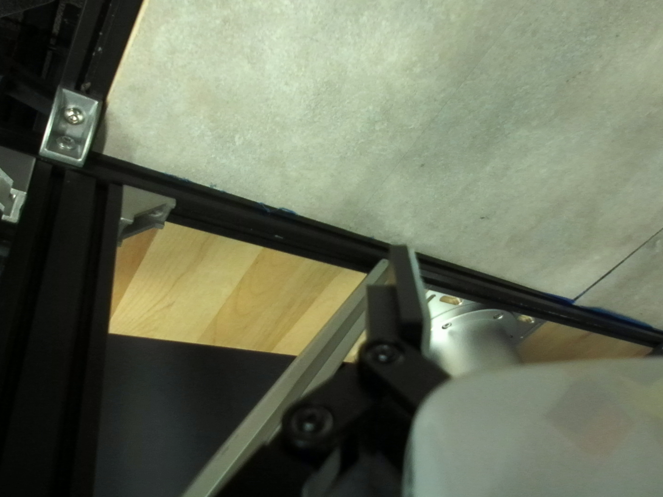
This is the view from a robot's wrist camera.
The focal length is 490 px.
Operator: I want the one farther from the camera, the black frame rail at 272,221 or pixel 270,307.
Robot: pixel 270,307
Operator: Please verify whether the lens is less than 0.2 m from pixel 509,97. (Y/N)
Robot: N
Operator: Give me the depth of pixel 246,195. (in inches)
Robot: 12.1 in
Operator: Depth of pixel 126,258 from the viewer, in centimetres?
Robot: 32.8 cm
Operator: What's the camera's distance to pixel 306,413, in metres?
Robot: 0.096 m
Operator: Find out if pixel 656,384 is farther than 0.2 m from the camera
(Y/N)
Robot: N
